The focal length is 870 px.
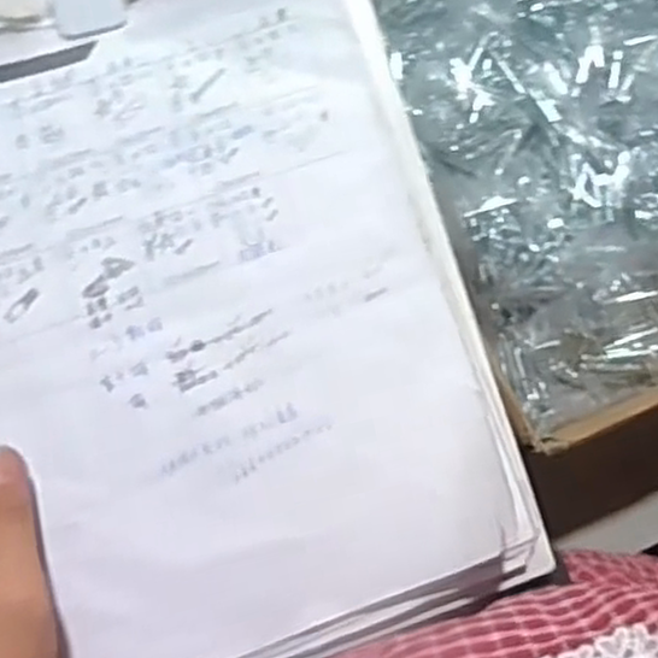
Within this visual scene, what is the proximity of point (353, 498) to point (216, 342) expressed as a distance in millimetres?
91

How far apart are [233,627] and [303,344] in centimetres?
12.2

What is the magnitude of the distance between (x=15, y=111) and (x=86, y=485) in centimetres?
16.4

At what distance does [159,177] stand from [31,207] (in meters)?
0.055

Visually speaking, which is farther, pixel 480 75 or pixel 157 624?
pixel 480 75

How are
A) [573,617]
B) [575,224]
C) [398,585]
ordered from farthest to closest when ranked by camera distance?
[575,224] > [398,585] > [573,617]

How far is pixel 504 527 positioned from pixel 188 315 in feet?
0.536

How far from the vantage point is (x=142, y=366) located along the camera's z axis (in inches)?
15.35

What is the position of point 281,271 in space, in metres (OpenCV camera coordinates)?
(-0.020, -0.026, 0.392)

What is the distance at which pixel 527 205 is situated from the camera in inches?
18.11

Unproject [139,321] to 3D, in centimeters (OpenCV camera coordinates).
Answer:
(-8.1, -0.4, 39.1)

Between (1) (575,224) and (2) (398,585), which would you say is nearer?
(2) (398,585)

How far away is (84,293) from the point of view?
0.391 m

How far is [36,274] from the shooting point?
391 mm

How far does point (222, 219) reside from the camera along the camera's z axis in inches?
15.45

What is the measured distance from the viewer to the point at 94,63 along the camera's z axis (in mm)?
395

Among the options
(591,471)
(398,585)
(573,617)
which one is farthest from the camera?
(591,471)

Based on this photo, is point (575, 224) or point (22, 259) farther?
point (575, 224)

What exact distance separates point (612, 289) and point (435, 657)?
234 millimetres

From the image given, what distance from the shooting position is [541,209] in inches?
18.08

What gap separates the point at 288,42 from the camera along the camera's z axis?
1.290 ft

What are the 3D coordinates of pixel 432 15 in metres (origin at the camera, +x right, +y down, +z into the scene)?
(0.061, -0.186, 0.499)

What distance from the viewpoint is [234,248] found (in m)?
0.392
